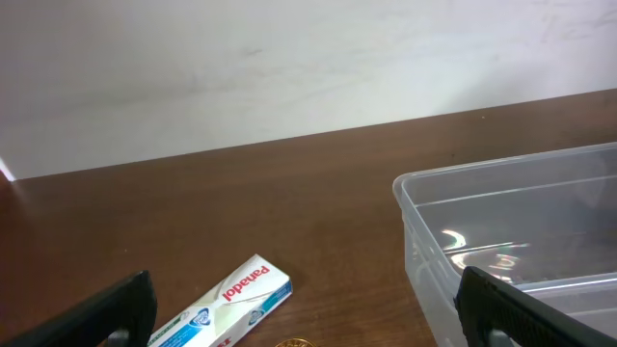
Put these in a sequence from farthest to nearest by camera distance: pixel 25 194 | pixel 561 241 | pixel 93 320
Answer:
pixel 25 194
pixel 561 241
pixel 93 320

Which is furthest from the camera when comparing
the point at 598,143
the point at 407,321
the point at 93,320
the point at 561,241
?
the point at 598,143

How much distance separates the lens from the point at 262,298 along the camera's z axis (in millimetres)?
268

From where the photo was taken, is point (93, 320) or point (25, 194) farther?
point (25, 194)

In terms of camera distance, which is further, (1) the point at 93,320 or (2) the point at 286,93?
(2) the point at 286,93

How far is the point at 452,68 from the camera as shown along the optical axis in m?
0.59

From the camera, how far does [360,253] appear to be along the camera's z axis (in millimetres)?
332

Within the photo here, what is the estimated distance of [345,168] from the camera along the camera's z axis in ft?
1.62

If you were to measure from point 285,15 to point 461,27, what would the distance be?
0.31 metres

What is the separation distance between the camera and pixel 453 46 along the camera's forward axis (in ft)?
1.87

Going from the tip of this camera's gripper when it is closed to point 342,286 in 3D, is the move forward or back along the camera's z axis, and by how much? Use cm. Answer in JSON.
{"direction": "forward", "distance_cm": 20.3}

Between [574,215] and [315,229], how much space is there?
26.1 centimetres

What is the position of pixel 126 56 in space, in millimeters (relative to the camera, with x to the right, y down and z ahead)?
(-312, -200, 525)

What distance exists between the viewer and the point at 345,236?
0.36 meters

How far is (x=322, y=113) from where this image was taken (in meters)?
0.61

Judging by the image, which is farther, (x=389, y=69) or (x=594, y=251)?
(x=389, y=69)

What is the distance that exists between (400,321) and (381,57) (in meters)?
0.46

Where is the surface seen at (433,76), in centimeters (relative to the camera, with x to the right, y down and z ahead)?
(23.3, -18.6, 59.3)

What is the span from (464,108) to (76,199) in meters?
0.73

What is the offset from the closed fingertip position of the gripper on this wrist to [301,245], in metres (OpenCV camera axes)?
(-0.010, 0.047, 0.260)

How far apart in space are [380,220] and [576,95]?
1.867 feet

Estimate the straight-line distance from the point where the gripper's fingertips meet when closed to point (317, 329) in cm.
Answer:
19.4

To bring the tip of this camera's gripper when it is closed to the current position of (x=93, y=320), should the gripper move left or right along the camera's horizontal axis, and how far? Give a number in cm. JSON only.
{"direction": "left", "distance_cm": 4.7}

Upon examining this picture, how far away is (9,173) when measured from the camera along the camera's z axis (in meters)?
0.60

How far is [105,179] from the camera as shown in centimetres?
56.5

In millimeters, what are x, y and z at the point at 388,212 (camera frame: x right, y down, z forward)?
(95, 47, 386)

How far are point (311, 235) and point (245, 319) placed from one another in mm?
133
